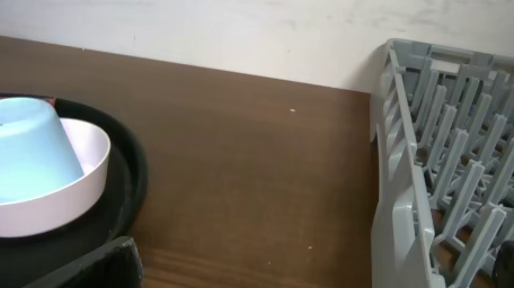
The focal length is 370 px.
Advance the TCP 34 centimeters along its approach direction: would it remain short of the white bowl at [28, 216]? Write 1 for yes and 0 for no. 0
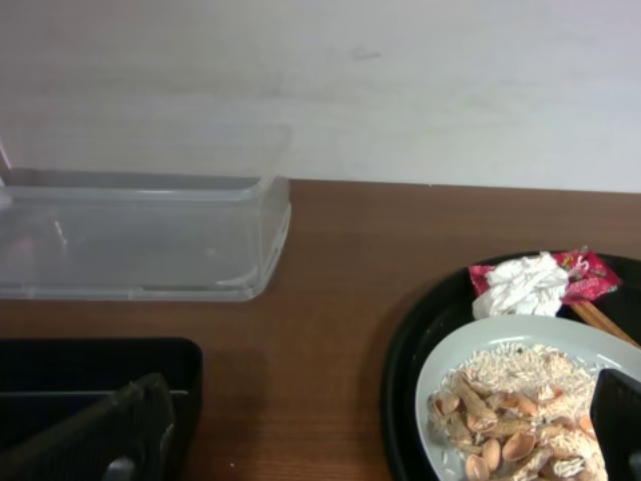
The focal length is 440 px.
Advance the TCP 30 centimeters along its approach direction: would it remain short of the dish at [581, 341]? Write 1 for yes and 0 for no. 0
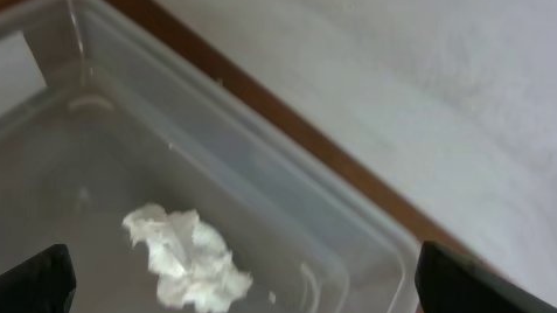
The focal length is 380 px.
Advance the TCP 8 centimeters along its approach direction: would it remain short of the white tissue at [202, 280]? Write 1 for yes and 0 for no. 1
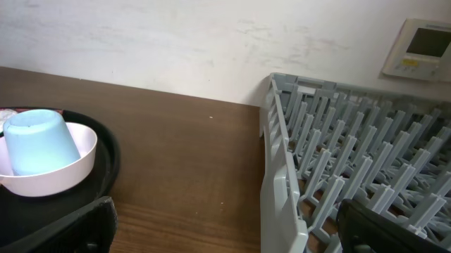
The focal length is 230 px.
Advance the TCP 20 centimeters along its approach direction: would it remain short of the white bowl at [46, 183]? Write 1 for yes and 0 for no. 0
